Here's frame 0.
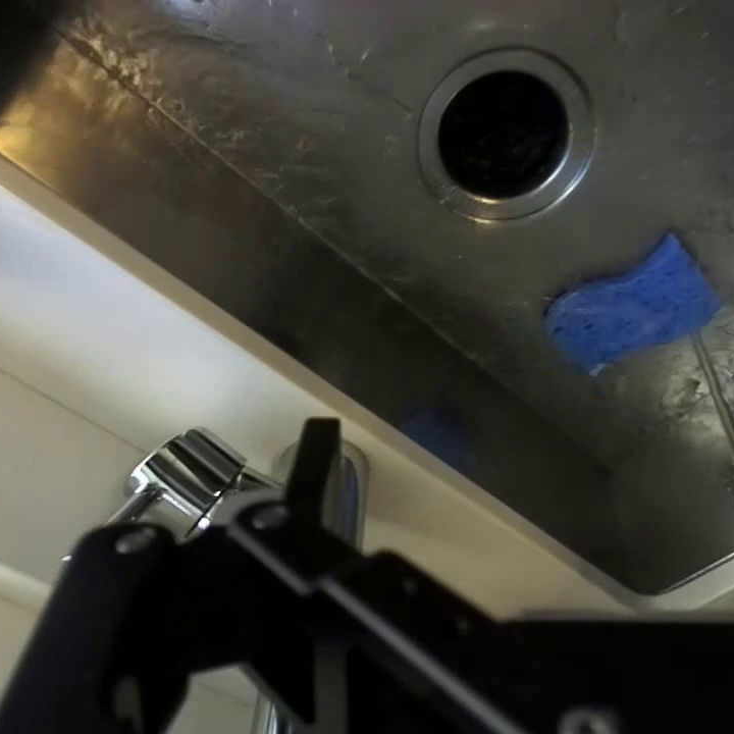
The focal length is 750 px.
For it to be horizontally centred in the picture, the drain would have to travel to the left.
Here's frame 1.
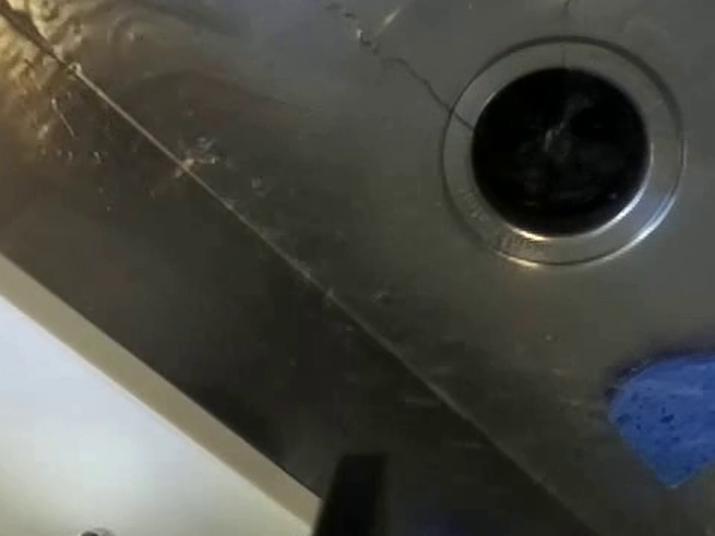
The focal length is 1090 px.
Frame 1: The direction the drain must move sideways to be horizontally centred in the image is left.
